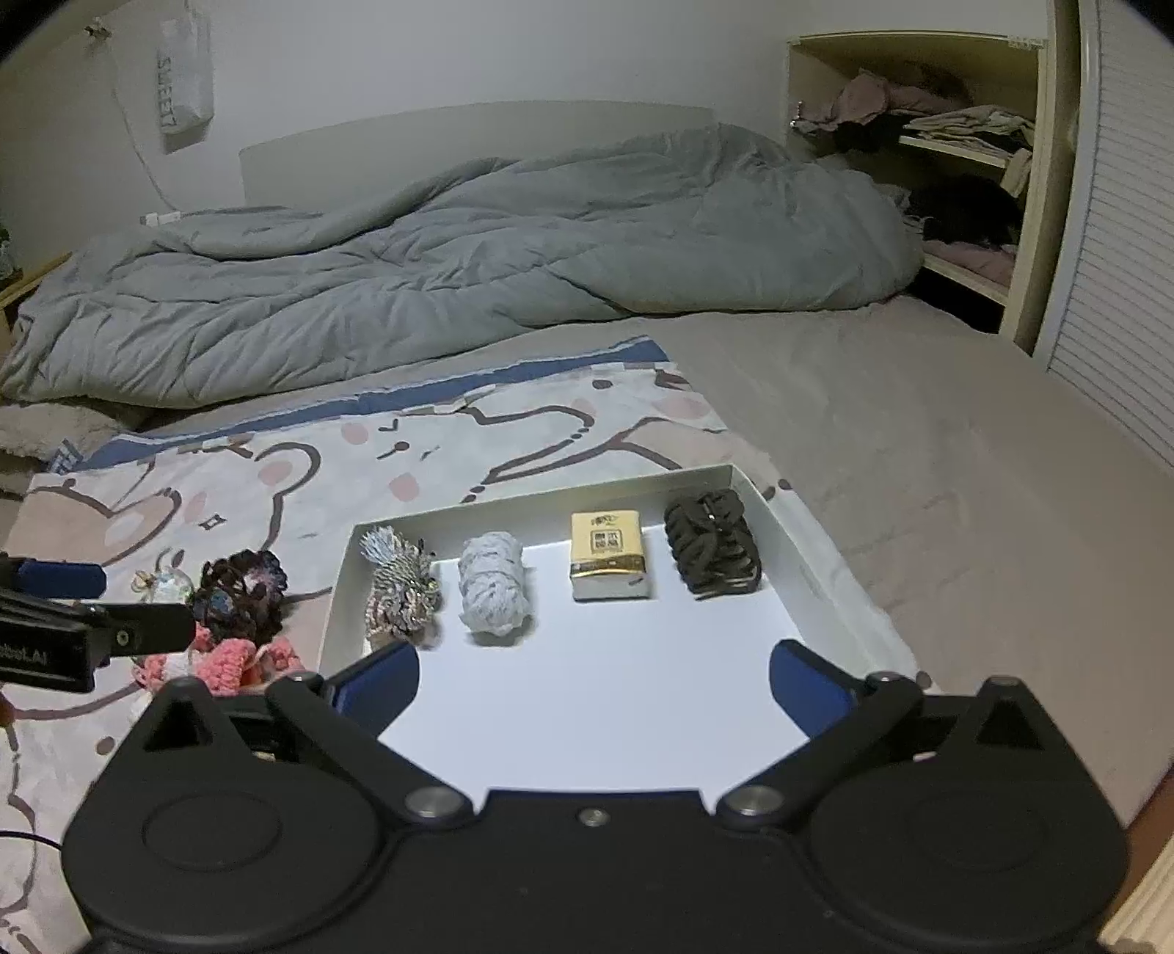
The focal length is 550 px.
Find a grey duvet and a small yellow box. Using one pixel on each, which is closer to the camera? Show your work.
Grey duvet: pixel (202, 310), depth ~ 69.2 cm
Small yellow box: pixel (609, 568), depth ~ 38.5 cm
Compare the depths: 38.5 < 69.2
Answer: small yellow box
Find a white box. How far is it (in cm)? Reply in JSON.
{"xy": [625, 693], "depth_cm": 33.4}
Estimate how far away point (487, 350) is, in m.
0.785
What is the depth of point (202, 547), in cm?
44.2
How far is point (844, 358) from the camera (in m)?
0.744
